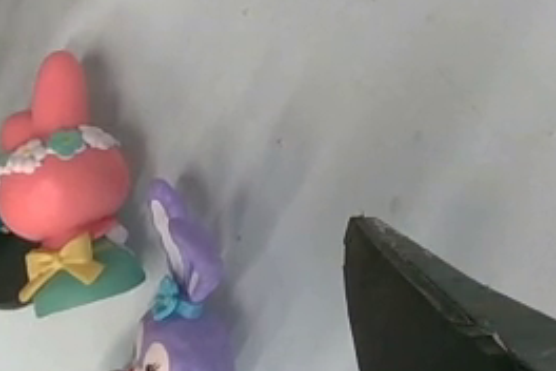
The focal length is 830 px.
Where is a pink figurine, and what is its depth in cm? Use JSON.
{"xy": [62, 180], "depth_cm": 24.3}
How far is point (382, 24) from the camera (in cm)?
24.7
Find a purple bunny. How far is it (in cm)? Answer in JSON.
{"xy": [184, 369], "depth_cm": 23.2}
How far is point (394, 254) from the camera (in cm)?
11.9
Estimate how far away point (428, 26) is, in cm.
24.2
